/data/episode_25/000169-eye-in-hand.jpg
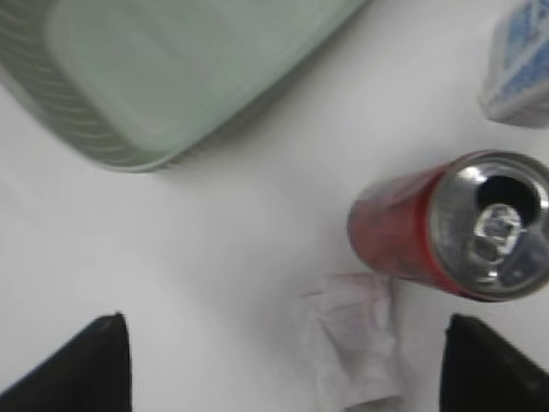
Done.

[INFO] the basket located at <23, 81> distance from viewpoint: 28 centimeters
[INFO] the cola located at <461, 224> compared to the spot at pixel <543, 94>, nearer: the cola located at <461, 224>
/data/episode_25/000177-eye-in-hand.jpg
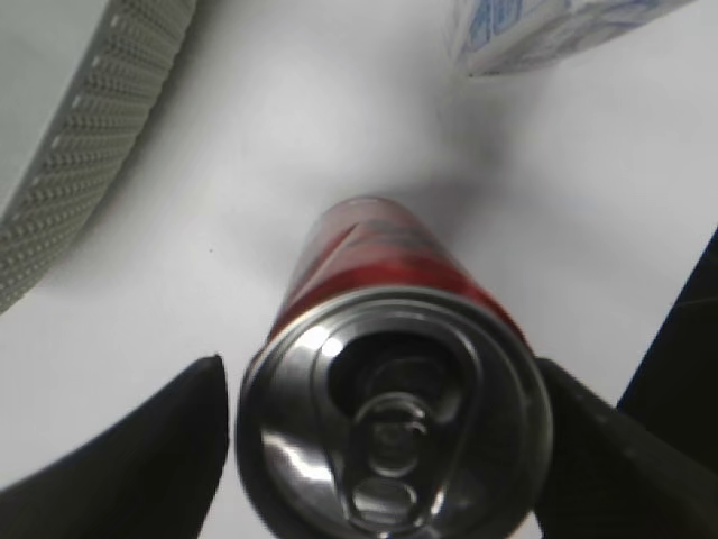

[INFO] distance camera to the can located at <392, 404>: 9 centimeters
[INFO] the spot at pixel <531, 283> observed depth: 24 centimeters
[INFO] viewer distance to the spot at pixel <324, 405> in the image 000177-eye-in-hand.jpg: 10 centimeters
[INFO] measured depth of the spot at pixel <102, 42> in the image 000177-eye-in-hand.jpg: 13 centimeters
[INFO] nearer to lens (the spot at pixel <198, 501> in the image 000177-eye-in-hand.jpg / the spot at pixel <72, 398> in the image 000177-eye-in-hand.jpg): the spot at pixel <198, 501> in the image 000177-eye-in-hand.jpg
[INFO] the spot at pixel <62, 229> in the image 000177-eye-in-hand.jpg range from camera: 17 centimeters
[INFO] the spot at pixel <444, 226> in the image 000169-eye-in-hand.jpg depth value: 22 centimeters
